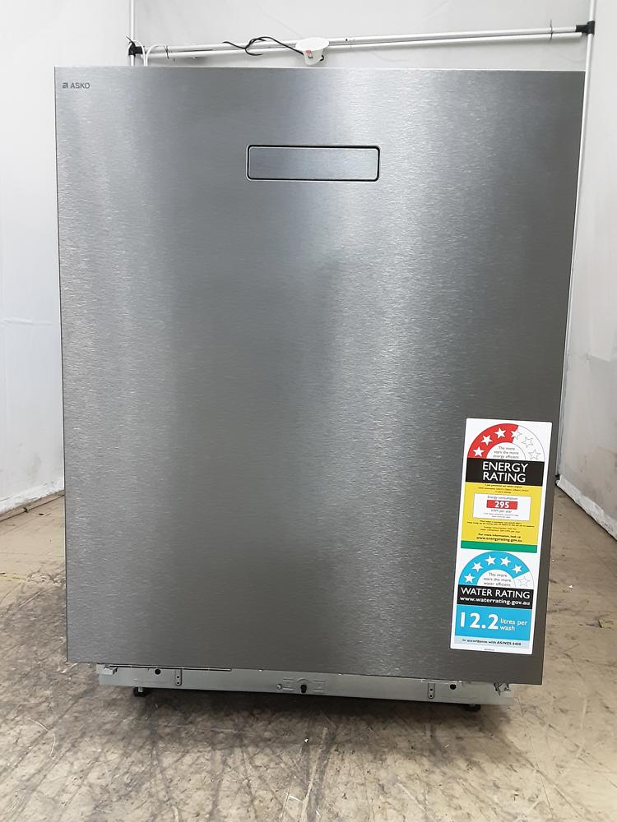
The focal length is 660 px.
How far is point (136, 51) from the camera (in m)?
2.47
